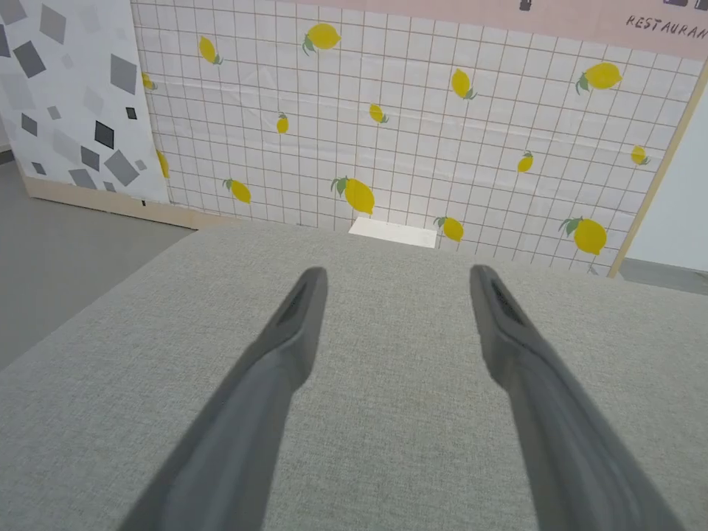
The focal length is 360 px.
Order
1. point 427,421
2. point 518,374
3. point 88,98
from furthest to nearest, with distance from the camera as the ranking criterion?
point 88,98, point 427,421, point 518,374

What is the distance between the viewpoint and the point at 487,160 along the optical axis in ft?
2.705

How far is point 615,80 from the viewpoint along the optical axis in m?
0.675

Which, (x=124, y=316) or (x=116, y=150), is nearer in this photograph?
(x=124, y=316)

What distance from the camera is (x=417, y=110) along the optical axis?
805 millimetres

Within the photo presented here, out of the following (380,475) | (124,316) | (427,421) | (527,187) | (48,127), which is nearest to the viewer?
(380,475)

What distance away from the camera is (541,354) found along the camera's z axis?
71mm

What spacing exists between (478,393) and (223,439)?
220 millimetres

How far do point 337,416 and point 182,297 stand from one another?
0.636 feet

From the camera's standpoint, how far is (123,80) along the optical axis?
3.116 ft

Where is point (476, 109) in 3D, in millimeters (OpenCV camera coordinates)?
(274, -351, 772)

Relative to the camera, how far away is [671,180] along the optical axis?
877 mm

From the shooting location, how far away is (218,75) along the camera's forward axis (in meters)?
0.879

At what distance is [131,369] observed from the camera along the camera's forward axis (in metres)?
0.267

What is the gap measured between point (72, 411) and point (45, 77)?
3.927 ft

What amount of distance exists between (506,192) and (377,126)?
353mm

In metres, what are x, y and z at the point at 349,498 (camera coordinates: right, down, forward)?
(-0.002, 0.122, 0.190)

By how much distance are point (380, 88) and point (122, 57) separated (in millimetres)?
668

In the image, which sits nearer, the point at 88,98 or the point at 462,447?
the point at 462,447

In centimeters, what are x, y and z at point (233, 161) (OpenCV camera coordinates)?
(-32.8, -28.5, 100.0)

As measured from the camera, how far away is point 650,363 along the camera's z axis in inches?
10.72

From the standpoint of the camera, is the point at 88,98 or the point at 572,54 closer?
the point at 572,54

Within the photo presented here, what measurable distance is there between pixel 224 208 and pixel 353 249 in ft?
2.574
